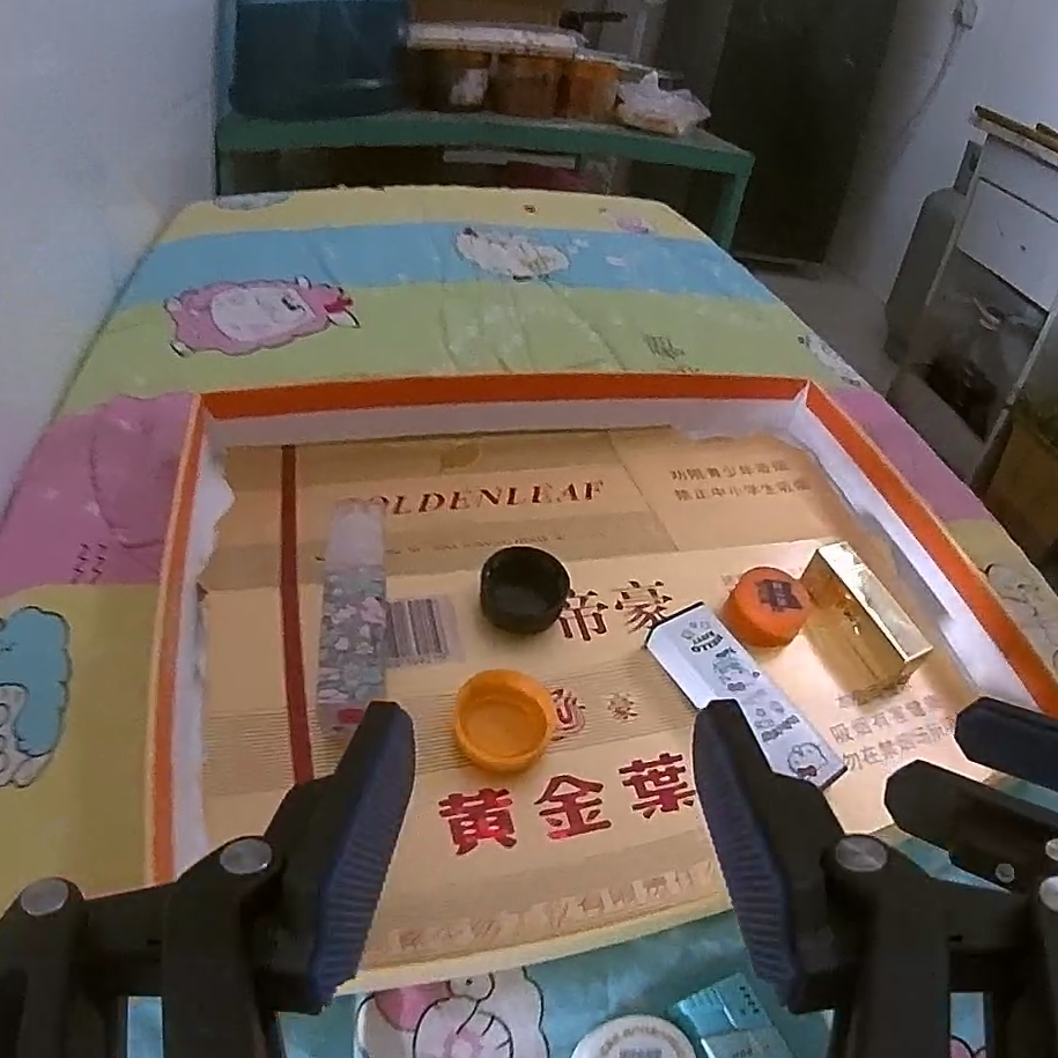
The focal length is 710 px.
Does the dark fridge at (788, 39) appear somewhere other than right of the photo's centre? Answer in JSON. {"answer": "no"}
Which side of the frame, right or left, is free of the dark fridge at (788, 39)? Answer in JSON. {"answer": "left"}
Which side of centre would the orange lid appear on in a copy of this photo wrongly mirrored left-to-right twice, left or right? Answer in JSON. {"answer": "right"}
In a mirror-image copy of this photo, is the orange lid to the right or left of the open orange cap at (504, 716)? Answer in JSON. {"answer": "left"}
